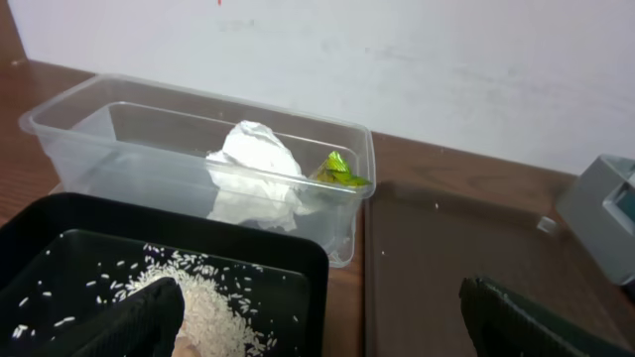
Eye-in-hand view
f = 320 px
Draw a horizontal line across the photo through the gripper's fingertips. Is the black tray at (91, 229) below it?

No.

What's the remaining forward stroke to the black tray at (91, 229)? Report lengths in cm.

Roughly 19.4 centimetres.

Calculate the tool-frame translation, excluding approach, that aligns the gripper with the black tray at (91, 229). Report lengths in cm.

Aligning the claw with the black tray at (91, 229) in the tool frame takes 22.9 centimetres left and 11.4 centimetres down.

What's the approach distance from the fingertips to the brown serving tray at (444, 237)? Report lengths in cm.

26.8 centimetres or so.

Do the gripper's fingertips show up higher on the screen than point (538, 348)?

Yes.

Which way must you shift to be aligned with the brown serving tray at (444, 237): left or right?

Right, as far as I can tell.

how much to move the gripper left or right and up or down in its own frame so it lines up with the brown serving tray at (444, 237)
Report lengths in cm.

Move the gripper 16.0 centimetres right and 17.7 centimetres down.

